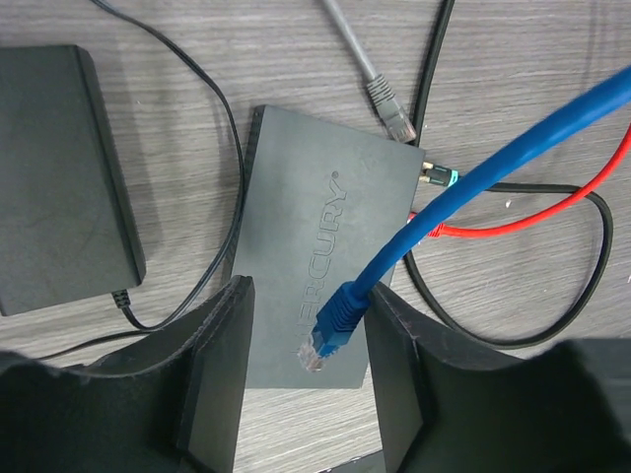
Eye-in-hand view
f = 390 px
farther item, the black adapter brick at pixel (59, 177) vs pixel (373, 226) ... pixel (373, 226)
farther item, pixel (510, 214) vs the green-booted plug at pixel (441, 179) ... pixel (510, 214)
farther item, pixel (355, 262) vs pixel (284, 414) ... pixel (284, 414)
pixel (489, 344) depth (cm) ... 30.4
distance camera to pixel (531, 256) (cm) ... 31.3
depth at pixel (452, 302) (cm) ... 29.6
